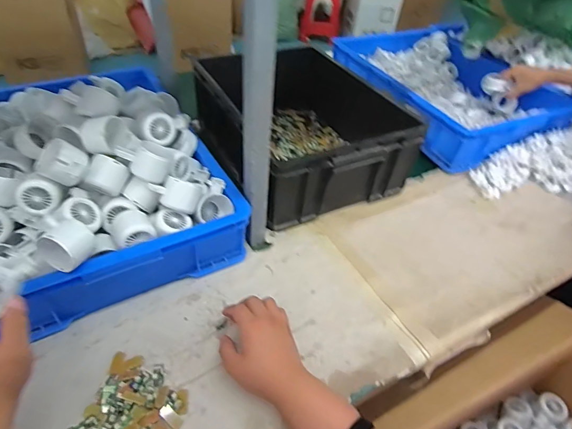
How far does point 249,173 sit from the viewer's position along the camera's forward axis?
0.590m

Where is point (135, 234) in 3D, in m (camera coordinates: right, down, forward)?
(-0.219, 0.029, 0.542)

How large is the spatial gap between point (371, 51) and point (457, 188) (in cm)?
64.5

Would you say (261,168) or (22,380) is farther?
(261,168)

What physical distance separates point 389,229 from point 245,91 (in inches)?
16.41

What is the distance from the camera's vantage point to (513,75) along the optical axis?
3.589 feet

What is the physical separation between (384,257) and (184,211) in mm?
371

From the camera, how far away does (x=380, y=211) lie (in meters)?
0.817

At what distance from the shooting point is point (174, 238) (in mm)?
557

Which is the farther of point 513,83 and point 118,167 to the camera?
point 513,83

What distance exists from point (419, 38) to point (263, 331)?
1.275 meters

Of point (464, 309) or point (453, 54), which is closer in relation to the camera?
point (464, 309)

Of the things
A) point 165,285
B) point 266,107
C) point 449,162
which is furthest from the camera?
point 449,162

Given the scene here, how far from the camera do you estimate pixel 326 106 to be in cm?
108.9

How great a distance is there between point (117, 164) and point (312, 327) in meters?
0.396

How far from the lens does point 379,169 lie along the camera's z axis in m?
0.780

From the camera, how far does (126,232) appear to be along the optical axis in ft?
1.745

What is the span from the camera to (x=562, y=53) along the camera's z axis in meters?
1.132

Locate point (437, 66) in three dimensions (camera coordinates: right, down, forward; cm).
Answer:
(50.4, -49.3, 129.8)

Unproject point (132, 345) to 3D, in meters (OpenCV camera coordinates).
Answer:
(-0.228, 0.195, 0.550)

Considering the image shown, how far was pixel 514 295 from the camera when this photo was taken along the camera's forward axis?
2.249 feet

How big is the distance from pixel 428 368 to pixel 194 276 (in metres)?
0.408

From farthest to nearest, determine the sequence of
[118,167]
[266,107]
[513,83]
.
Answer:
1. [513,83]
2. [118,167]
3. [266,107]
